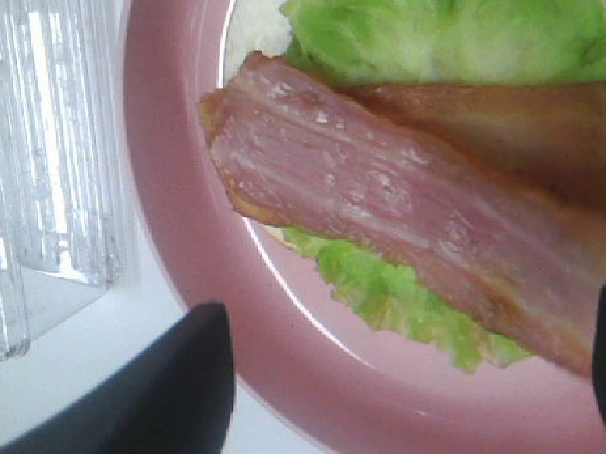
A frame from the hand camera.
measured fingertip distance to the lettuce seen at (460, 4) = 0.085 m
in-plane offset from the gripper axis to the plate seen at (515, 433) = right: 0.035 m, then down: 0.073 m
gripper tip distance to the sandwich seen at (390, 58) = 0.081 m
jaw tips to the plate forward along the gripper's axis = 0.056 m
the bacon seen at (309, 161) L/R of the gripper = left
